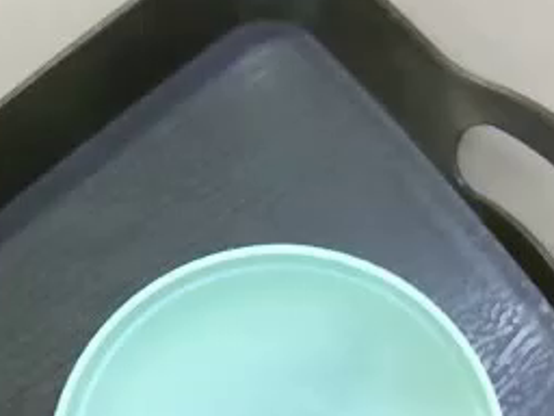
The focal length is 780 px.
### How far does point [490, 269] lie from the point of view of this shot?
24.4 cm

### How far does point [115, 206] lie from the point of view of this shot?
25.9 cm

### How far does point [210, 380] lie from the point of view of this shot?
21.3 cm

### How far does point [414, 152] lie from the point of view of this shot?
25.7 cm

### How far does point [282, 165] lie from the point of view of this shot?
25.9 cm

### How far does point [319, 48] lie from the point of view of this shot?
27.0 cm

